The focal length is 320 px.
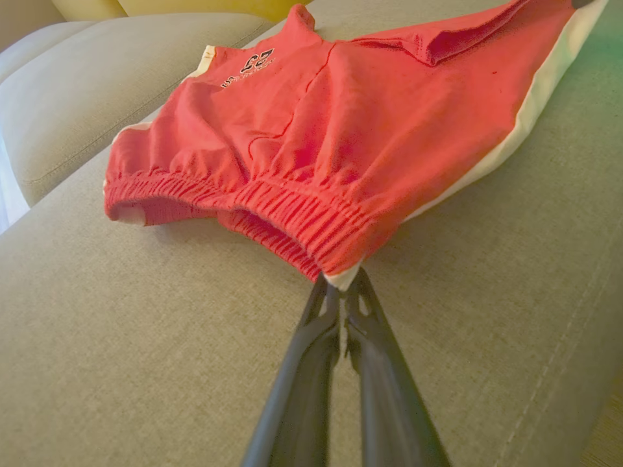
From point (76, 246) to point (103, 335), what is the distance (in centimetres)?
9.7

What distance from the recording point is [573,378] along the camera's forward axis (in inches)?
5.16

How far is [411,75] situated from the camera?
0.690ft

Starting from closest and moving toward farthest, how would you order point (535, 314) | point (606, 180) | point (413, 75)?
point (535, 314) < point (606, 180) < point (413, 75)

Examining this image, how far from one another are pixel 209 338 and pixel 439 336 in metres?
0.113

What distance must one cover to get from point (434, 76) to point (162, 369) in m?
0.238

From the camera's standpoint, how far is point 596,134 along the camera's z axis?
181 mm

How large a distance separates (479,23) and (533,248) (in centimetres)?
16.9

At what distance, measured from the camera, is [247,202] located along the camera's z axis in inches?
5.67

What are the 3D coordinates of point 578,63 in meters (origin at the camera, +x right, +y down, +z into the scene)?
(0.200, -0.128, 0.212)

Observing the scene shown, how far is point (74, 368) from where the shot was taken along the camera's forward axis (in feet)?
0.605

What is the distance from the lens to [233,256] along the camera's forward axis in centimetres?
19.4

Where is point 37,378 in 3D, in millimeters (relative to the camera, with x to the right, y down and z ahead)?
(-155, 83, 189)

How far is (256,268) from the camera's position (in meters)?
0.184

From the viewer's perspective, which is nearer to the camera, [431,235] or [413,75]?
[431,235]

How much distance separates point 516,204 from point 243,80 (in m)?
0.241

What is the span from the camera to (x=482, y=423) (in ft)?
0.417

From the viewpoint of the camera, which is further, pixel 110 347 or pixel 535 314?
pixel 110 347

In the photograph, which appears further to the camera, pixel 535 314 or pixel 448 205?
pixel 448 205

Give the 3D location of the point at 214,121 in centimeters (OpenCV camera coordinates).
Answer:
(-7.0, -8.1, 23.4)

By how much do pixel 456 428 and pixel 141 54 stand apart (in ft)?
2.721

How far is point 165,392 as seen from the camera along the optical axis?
0.160 m

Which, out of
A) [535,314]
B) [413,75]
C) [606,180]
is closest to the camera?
[535,314]
